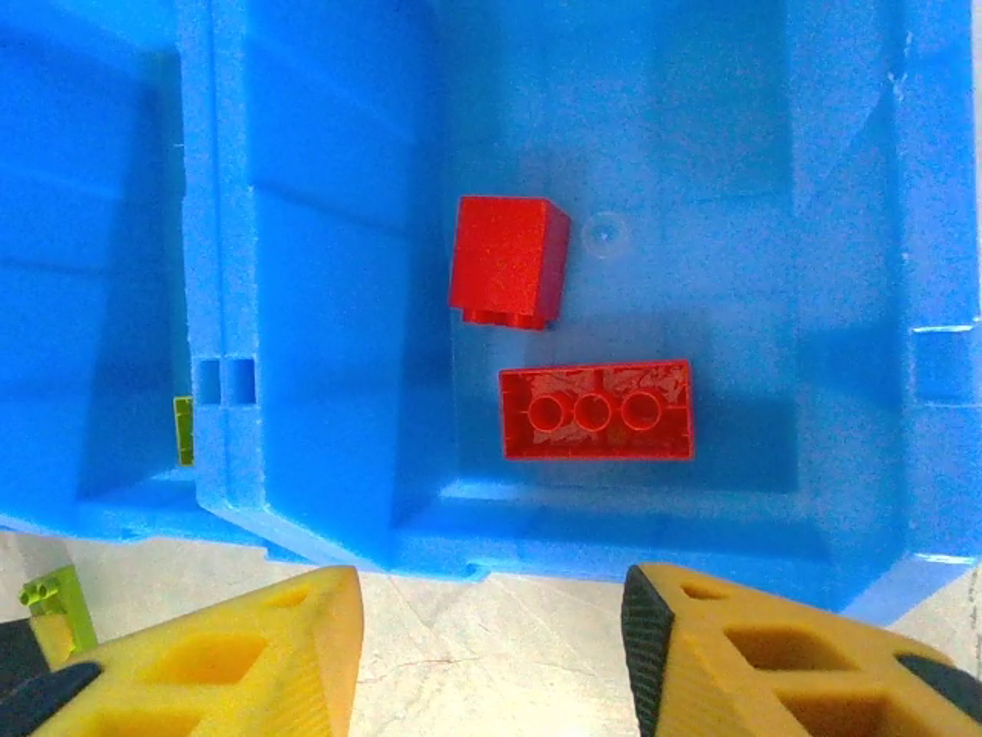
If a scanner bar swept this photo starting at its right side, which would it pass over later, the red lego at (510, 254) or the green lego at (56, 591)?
the green lego
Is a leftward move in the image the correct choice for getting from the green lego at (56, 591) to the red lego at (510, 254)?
no
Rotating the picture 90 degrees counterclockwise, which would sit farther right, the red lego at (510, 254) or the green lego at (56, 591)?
the green lego
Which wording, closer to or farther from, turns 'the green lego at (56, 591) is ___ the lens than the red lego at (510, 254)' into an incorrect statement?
closer to
